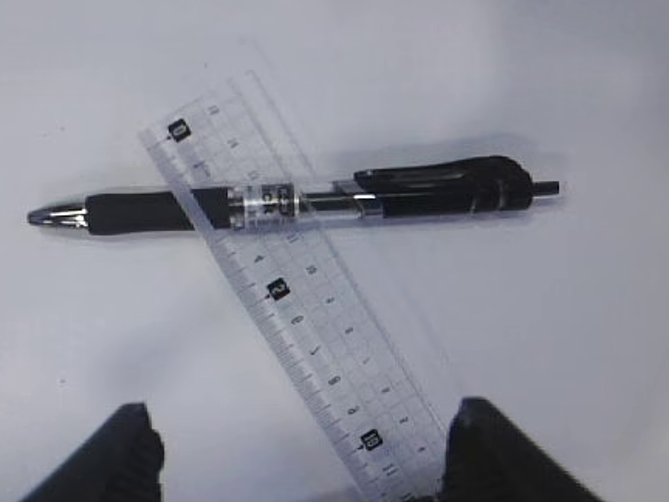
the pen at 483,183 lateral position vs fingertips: 2.1 inches to the right.
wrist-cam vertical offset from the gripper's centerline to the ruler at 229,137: 0.8 inches up.
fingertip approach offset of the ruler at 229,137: 4.1 inches.
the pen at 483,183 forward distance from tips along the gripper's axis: 4.1 inches.
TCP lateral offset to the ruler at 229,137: 0.7 inches to the left.
